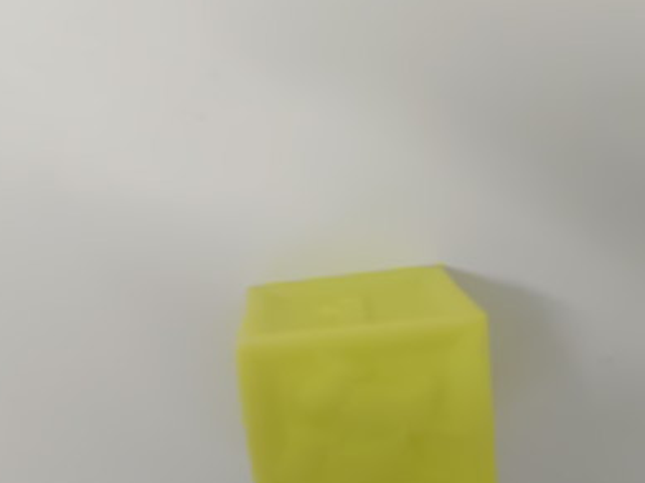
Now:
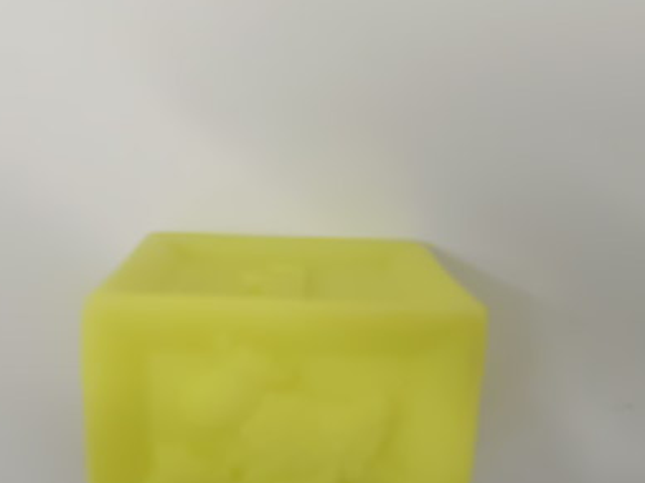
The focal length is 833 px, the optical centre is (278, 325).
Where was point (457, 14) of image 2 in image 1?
[445, 105]
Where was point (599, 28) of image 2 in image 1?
[545, 99]
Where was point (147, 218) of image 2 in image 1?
[248, 274]
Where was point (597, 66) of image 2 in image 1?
[548, 125]
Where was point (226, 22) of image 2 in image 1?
[287, 134]
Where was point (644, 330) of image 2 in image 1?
[612, 301]
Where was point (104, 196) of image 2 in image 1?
[217, 264]
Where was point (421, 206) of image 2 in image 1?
[439, 238]
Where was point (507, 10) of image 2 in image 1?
[479, 97]
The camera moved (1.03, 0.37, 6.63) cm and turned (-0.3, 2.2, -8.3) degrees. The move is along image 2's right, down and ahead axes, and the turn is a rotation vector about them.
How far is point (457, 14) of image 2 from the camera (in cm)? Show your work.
In image 1: (445, 105)
Lens distortion: small
Corrected for the turn = (445, 105) rotated by (0.3, -2.2, 8.3) degrees = (442, 126)
Parallax in y = 126 - 14 = 112 px
Pixels from centre = 126 - 325 = -199 px
Depth = (focal length * move down - pixels from centre * move ahead) / parallax = (833 * 0.37 - (-199) * 6.63) / 112 = (308.21 - (-1319.37)) / 112 = 1627.58 / 112 = 14.5 cm
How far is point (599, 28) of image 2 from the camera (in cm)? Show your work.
In image 1: (545, 99)
Lens distortion: small
Corrected for the turn = (545, 99) rotated by (0.3, -2.2, 8.3) degrees = (540, 135)
Parallax in y = 135 - 28 = 107 px
Pixels from centre = 135 - 325 = -190 px
Depth = (focal length * move down - pixels from centre * move ahead) / parallax = (833 * 0.37 - (-190) * 6.63) / 107 = (308.21 - (-1259.7)) / 107 = 1567.91 / 107 = 14.7 cm
